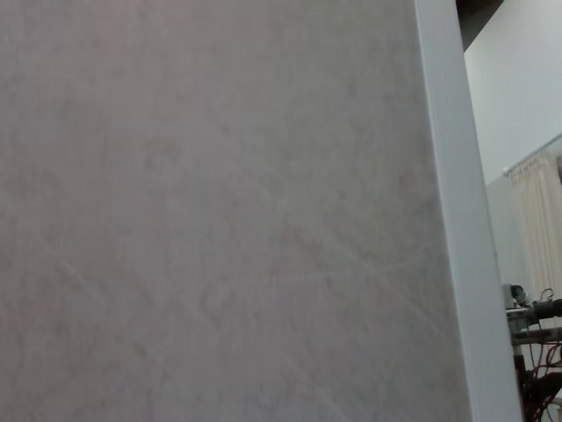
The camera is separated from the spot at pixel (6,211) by 621 mm.
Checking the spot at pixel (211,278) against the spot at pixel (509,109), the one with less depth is the spot at pixel (211,278).
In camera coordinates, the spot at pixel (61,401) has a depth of 578 mm.
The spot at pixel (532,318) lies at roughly 1654 mm from the camera.
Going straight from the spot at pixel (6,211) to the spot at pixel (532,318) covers 1531 mm.
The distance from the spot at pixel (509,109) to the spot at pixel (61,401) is 2910 mm.
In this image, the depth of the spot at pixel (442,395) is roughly 613 mm.
